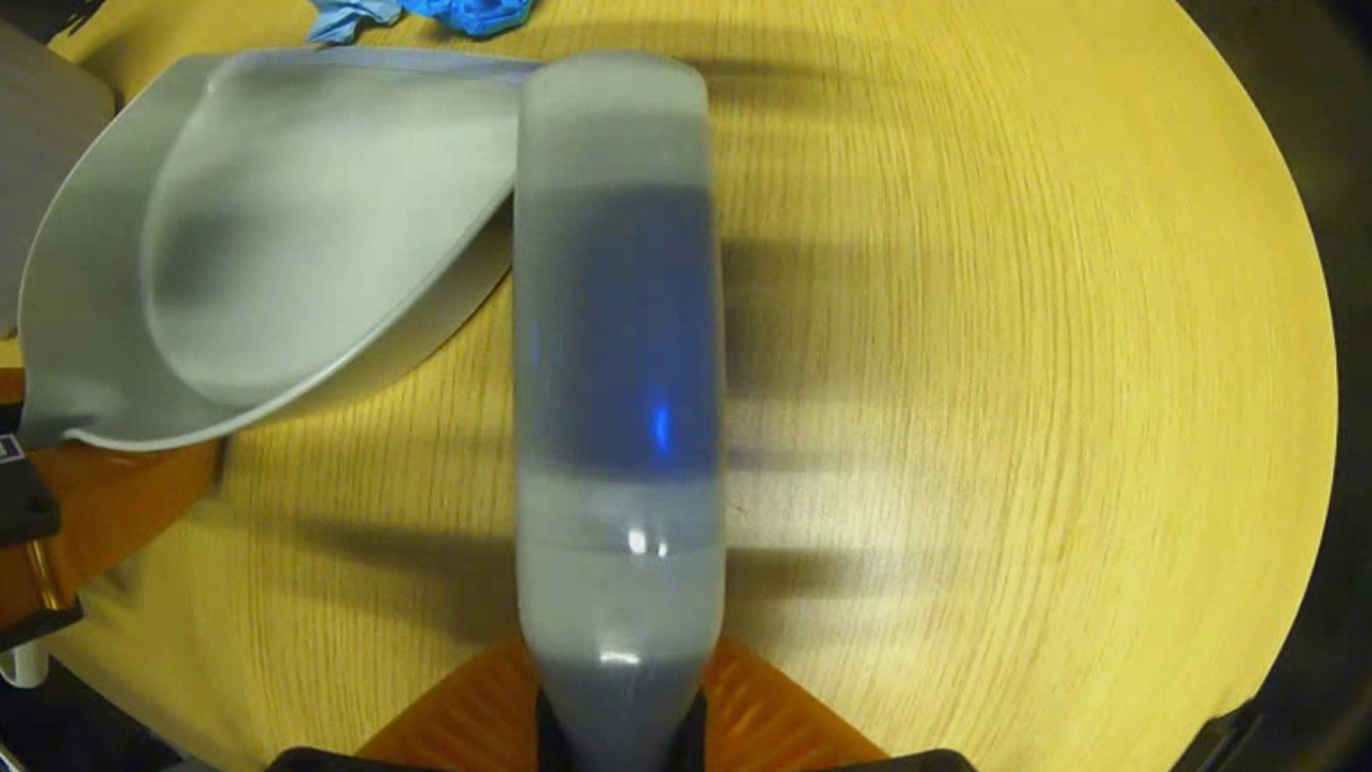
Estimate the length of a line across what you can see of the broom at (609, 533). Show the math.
Real span ≈ 3.2 cm
Opposite edges: (516, 535), (721, 532)
Apparent span = √((721 - 516)² + (535 - 532)²) = 205 px
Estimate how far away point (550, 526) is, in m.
0.08
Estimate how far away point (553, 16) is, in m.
0.15
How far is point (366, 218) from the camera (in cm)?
15.4
